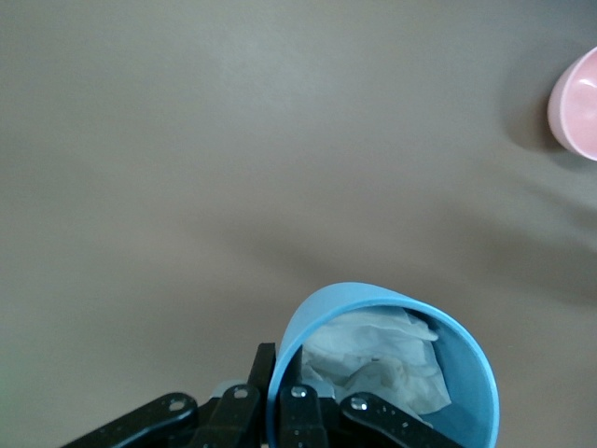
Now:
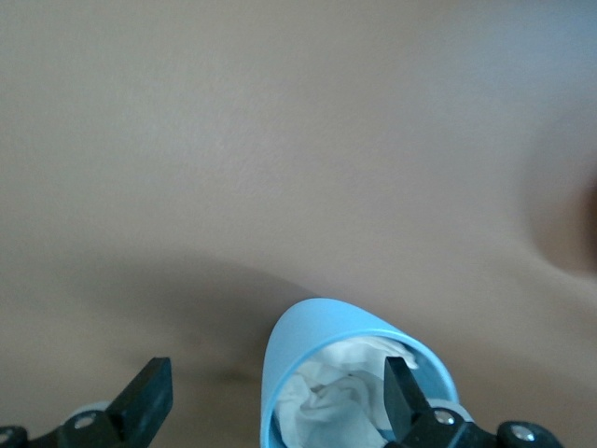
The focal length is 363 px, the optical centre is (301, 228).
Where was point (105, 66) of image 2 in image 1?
[274, 45]
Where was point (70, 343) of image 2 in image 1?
[264, 186]
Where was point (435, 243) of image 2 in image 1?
[448, 131]
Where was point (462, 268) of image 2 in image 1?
[463, 145]
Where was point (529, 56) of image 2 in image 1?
[512, 13]
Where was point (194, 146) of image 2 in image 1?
[319, 84]
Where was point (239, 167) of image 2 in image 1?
[341, 94]
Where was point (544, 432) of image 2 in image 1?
on the gripper
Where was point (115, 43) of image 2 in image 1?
[278, 32]
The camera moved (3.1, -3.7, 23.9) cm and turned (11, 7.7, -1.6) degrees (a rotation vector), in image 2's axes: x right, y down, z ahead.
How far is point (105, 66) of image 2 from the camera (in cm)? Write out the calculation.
In image 1: (274, 45)
Lens distortion: small
With the camera's turn undone = (274, 45) rotated by (-11, -7.7, 1.6) degrees = (232, 122)
Disparity in x = 232 - 105 = 127 px
Pixels from centre = 232 - 301 = -69 px
Depth = (focal length × move right - pixels from centre × move ahead) / disparity = (363 × 3.1 - (-69) × 23.9) / 127 = (1125.3 - (-1649.1)) / 127 = 2774.4 / 127 = 21.8 cm
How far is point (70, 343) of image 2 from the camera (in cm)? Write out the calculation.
In image 1: (264, 186)
Lens distortion: small
With the camera's turn undone = (264, 186) rotated by (-11, -7.7, 1.6) degrees = (214, 254)
Disparity in x = 214 - 70 = 144 px
Pixels from centre = 214 - 301 = -87 px
Depth = (focal length × move right - pixels from centre × move ahead) / disparity = (363 × 3.1 - (-87) × 23.9) / 144 = (1125.3 - (-2079.3)) / 144 = 3204.6 / 144 = 22.3 cm
